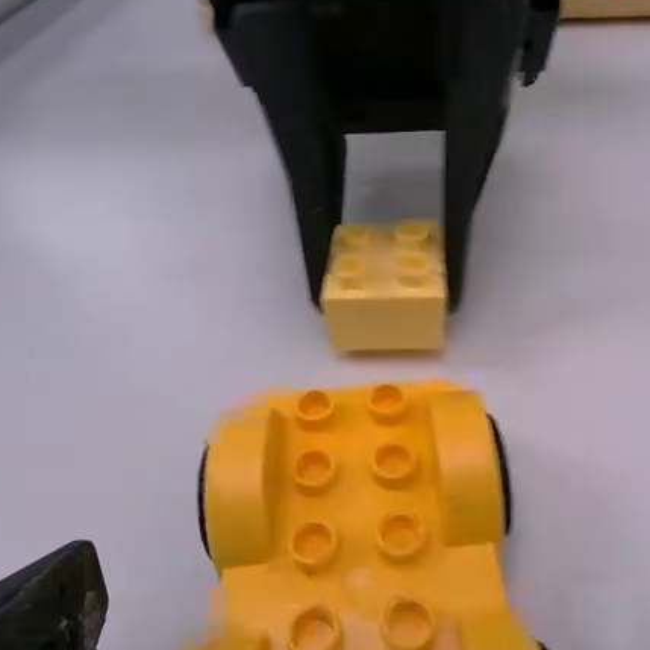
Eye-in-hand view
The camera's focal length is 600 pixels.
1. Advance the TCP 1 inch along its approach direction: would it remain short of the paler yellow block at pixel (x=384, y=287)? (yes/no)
Yes.
